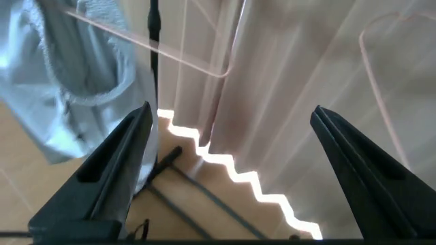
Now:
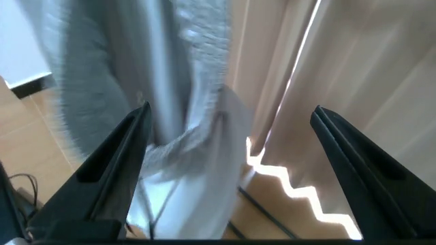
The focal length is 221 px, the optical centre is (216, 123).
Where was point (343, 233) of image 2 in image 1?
[278, 211]
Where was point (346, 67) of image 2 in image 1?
[270, 60]
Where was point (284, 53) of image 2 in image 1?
[221, 47]
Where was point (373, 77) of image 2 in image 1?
[291, 69]
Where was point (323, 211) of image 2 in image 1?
[263, 193]
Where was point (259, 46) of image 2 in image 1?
[199, 40]
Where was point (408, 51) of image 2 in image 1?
[312, 48]
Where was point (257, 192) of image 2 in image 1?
[205, 179]
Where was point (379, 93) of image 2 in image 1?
[296, 83]
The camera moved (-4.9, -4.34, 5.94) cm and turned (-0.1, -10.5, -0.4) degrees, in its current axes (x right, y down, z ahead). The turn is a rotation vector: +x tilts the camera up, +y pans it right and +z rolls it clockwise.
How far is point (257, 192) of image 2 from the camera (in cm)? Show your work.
In image 1: (205, 179)
Lens distortion: small
Corrected for the turn = (205, 179) rotated by (0.1, 10.5, 0.4) degrees = (245, 179)
Disparity in y = 179 − 192 = -13 px
Pixels from centre = 179 − 123 = 56 px
Depth = (focal length × move down − pixels from centre × move ahead) ÷ disparity = (221 × (-4.34) − 56 × 5.94) ÷ (-13) = (-959.14 − 332.64) ÷ (-13) = -1291.78 ÷ (-13) = 99.4 cm
